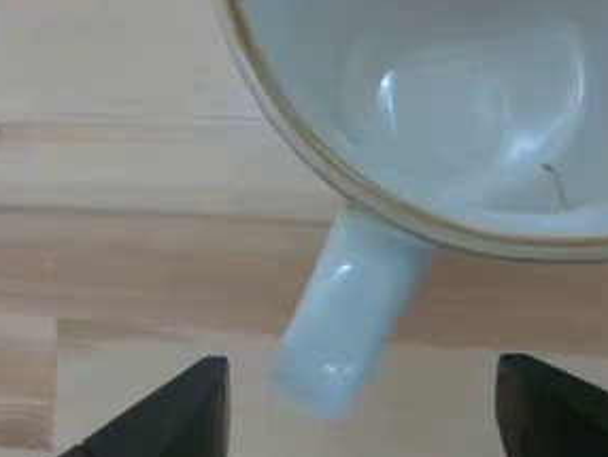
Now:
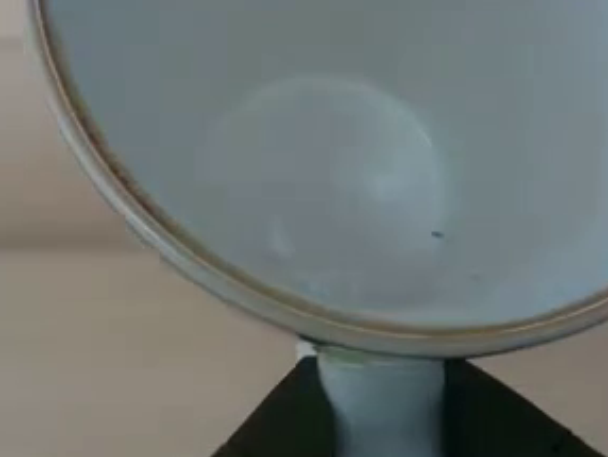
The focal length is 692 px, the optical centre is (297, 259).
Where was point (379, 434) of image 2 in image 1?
moved
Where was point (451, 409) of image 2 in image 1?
on the gripper
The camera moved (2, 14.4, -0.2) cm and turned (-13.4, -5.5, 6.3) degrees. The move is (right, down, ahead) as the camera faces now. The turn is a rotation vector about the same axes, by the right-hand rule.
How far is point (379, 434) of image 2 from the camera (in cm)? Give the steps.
Match in image 1: it moved, so can't triangulate
Depth by eye ≈ 8.4 cm
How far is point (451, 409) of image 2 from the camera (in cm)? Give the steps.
Match in image 1: it moves with the camera, so can't triangulate
Depth by eye ≈ 8.3 cm
